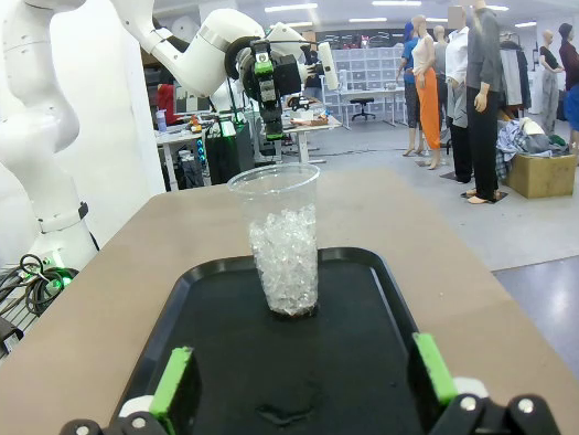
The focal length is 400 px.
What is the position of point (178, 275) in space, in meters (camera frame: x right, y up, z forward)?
(-0.150, -0.078, 0.527)

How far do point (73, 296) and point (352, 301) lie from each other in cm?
38.3

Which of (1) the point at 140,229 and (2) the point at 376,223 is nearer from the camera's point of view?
(2) the point at 376,223

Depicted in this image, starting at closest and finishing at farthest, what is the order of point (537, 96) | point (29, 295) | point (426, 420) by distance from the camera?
1. point (426, 420)
2. point (29, 295)
3. point (537, 96)

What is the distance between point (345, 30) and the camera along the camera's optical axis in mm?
5202

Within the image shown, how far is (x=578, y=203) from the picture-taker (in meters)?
2.68

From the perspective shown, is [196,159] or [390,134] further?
[390,134]

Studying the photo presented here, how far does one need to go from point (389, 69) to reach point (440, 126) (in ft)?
6.00

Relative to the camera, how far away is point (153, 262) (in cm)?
58.0

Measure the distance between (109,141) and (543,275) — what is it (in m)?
2.34

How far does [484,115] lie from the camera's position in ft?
9.24

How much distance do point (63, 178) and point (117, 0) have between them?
37.6 centimetres

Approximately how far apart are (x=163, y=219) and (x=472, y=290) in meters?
0.59

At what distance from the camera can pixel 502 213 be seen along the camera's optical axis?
274.8 centimetres

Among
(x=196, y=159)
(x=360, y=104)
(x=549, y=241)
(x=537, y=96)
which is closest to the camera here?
(x=549, y=241)

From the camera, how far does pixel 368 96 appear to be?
5.48m

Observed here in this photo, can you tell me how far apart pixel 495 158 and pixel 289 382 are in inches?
126.50

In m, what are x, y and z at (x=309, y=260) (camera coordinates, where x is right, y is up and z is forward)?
(0.020, -0.041, 0.391)

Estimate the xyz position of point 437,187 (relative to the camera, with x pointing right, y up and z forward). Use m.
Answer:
(1.340, 0.276, 3.478)

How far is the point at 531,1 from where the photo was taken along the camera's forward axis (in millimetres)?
4683

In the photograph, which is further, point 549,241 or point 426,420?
point 549,241

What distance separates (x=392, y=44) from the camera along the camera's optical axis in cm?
523.2

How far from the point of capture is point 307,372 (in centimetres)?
32.1
